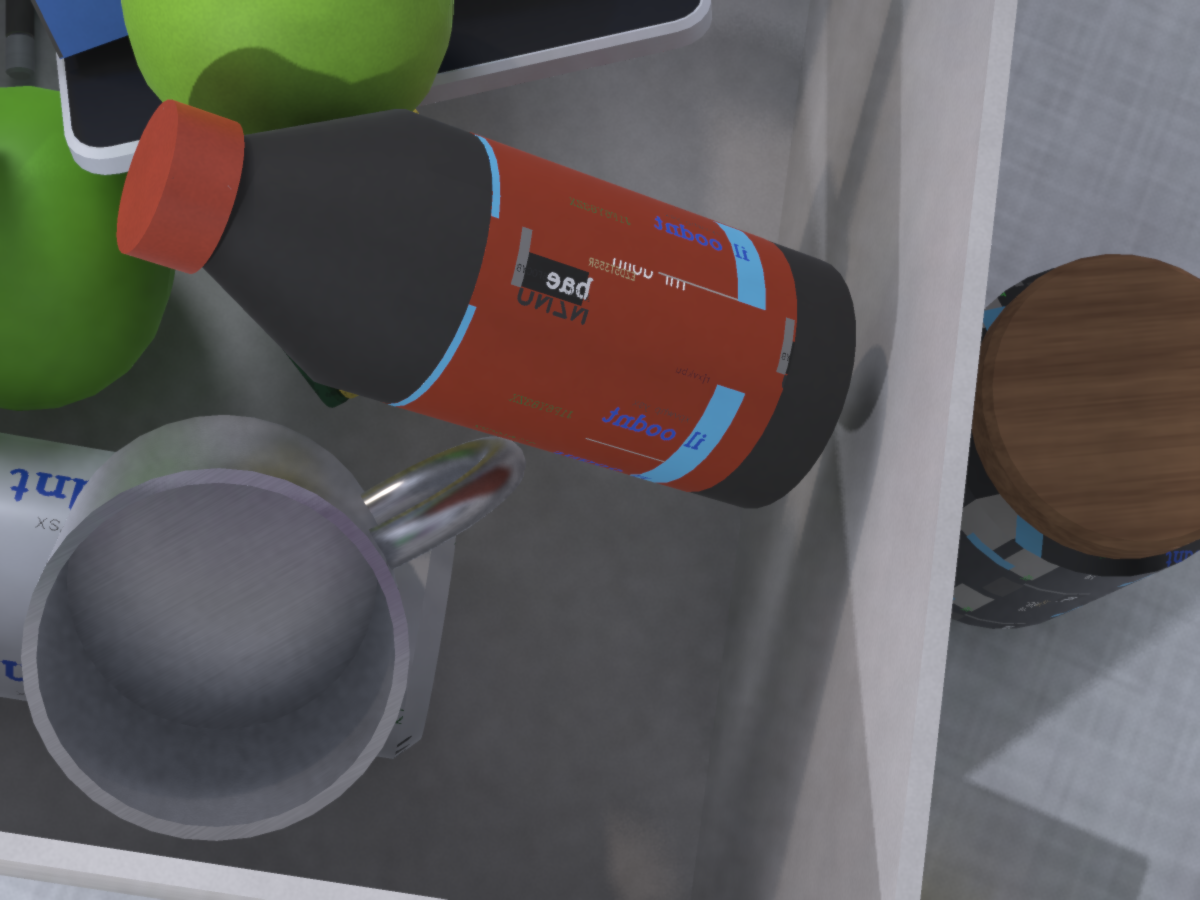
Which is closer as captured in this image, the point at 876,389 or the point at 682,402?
the point at 682,402

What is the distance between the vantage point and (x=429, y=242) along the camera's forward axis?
0.41 m

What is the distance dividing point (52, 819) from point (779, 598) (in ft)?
0.66

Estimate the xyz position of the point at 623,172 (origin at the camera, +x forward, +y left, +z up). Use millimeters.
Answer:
(638, -7, 80)

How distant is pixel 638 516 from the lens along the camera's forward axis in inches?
24.26

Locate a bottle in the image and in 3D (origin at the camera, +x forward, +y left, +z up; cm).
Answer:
(506,293), at (41.3, 1.8, 2.9)

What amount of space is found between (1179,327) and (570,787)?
20.2 centimetres

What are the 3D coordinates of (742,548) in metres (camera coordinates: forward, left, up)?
(0.609, -0.039, -0.027)

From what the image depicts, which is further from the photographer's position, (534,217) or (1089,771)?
(1089,771)

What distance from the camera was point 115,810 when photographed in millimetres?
454

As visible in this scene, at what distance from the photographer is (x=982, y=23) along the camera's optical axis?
1.415 feet

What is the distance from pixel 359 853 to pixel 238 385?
13.2cm

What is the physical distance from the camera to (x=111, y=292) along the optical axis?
21.34 inches

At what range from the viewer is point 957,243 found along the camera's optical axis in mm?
421

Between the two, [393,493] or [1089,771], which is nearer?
[393,493]

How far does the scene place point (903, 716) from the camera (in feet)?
1.31

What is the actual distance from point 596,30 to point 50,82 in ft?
0.68

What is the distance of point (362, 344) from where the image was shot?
1.347 feet
